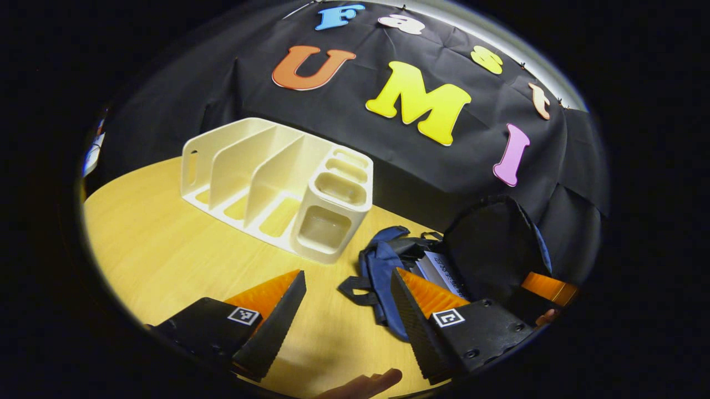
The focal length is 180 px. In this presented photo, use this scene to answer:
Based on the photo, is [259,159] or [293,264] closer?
[293,264]

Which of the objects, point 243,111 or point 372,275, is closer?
point 372,275

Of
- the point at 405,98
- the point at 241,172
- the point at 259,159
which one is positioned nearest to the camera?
the point at 241,172

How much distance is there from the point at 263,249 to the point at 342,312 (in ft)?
0.549

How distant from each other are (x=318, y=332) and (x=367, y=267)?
0.159 meters

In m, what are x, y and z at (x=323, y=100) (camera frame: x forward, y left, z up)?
(0.507, 0.108, 0.404)

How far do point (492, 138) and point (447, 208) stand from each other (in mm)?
392

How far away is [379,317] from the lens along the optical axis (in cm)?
20.9

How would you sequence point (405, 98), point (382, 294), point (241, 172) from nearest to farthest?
1. point (382, 294)
2. point (241, 172)
3. point (405, 98)

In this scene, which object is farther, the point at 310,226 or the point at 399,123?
the point at 399,123

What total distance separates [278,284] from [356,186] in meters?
0.216

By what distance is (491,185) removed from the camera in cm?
55.1

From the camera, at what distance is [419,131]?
0.532 meters

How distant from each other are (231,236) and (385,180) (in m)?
0.511

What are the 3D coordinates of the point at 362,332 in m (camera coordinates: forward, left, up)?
(0.183, -0.012, -0.213)

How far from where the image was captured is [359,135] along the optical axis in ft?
1.822

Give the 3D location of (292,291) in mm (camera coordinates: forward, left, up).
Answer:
(102, 43, -71)

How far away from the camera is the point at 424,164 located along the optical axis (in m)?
0.572

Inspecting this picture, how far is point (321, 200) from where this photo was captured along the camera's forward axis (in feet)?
0.758

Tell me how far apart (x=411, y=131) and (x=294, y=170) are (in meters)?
0.414

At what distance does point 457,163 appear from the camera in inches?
22.04

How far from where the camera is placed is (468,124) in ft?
1.607

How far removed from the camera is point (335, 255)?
27.5 centimetres
